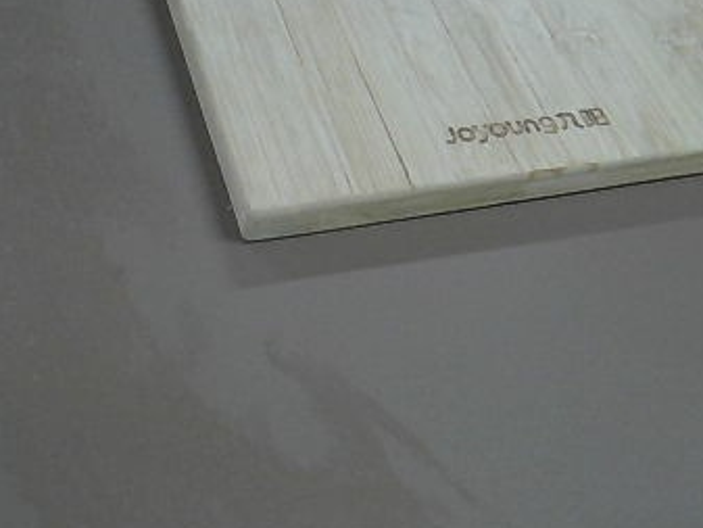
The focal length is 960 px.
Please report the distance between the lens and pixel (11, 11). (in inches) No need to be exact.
16
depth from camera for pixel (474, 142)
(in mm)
381
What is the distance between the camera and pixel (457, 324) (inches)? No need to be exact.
14
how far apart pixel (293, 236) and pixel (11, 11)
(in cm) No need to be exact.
17
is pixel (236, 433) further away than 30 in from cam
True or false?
False.
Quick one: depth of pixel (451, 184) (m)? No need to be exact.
0.37
